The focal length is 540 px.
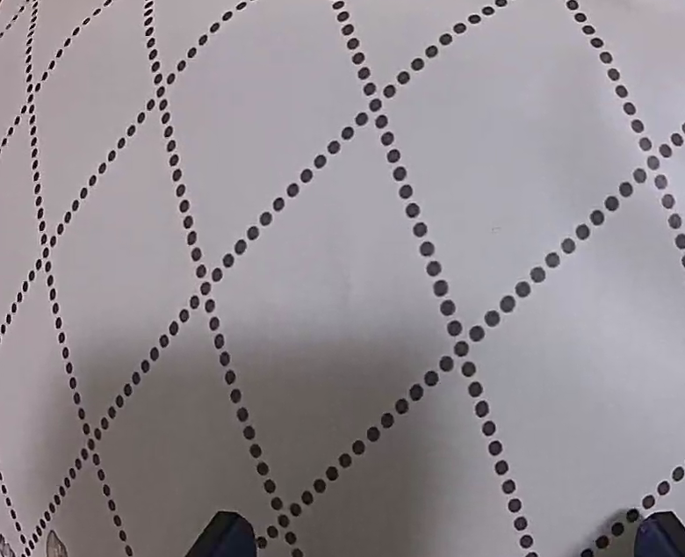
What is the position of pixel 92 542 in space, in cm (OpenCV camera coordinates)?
(-8.4, 7.9, 14.4)

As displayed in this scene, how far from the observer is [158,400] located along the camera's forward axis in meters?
0.139

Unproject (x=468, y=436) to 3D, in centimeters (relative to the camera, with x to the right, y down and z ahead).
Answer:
(2.8, 3.5, 11.4)

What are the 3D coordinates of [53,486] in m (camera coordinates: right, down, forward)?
(-0.099, 0.063, 0.151)

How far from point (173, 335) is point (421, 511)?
79 millimetres

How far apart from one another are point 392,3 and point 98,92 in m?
0.097

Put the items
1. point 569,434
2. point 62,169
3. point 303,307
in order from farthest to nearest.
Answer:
point 62,169 > point 303,307 > point 569,434

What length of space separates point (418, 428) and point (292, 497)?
0.037 meters

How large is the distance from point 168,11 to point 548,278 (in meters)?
0.142

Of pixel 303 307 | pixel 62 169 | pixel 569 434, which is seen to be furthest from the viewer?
pixel 62 169

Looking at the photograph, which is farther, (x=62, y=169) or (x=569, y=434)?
(x=62, y=169)

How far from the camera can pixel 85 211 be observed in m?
0.154

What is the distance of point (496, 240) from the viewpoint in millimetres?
117

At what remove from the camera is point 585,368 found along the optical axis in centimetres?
10.8

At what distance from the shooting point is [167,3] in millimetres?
154

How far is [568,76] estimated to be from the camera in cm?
11.5

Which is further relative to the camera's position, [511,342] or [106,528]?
[106,528]

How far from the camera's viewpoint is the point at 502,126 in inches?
4.68

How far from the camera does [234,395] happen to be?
13.2cm

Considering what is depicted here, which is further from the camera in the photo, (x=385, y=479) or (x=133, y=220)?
(x=133, y=220)

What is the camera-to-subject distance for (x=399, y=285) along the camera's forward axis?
0.122 m

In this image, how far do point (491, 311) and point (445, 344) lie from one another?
0.013m

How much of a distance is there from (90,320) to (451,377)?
0.106 meters
